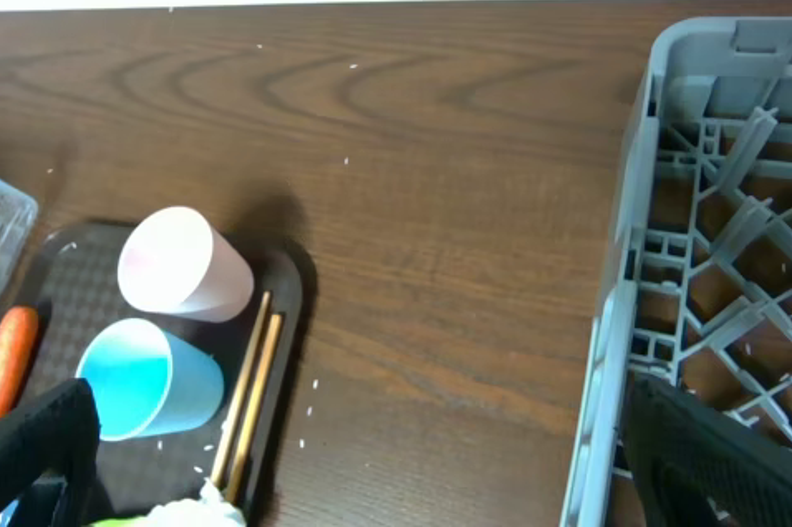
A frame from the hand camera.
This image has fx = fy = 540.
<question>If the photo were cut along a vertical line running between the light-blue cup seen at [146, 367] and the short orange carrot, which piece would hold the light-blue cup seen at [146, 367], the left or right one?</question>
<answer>right</answer>
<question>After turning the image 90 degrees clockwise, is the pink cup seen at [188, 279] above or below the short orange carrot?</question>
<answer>below</answer>
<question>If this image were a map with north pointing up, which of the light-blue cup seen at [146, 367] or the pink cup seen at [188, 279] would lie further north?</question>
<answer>the pink cup</answer>
